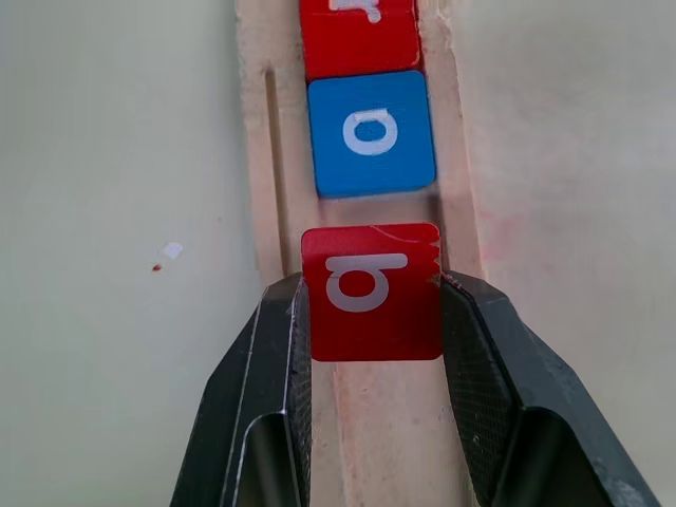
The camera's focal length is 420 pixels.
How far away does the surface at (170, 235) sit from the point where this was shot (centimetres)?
11.8 centimetres or so.
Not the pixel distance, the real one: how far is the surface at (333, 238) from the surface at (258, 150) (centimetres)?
~3.8 centimetres
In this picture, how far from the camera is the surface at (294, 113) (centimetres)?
11.3 centimetres or so.
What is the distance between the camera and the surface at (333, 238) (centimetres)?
About 9.4 centimetres.
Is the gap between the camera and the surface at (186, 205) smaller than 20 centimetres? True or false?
true
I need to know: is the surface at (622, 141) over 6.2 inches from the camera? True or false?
false
